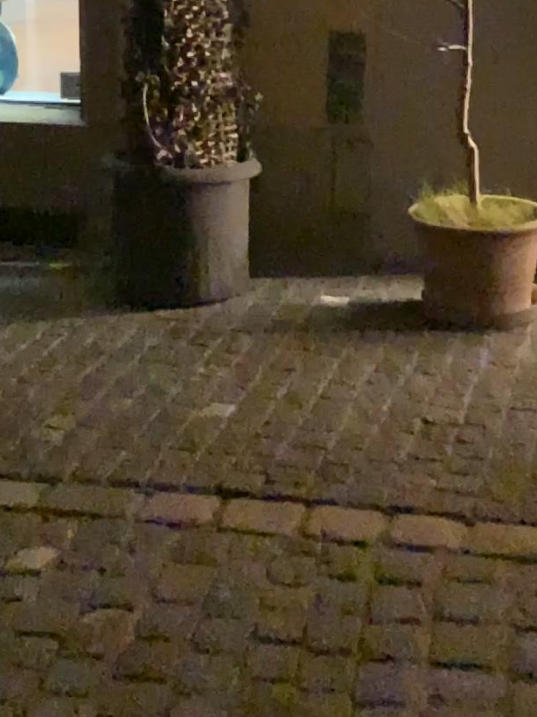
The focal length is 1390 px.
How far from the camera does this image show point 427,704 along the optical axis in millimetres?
2707

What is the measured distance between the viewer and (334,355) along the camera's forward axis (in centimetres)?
449

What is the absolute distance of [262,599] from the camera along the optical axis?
3.12 m

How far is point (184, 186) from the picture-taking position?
489cm

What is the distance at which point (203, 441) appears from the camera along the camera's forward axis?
3.93m

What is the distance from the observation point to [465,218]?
4582mm

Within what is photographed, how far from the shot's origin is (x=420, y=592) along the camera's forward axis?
313cm
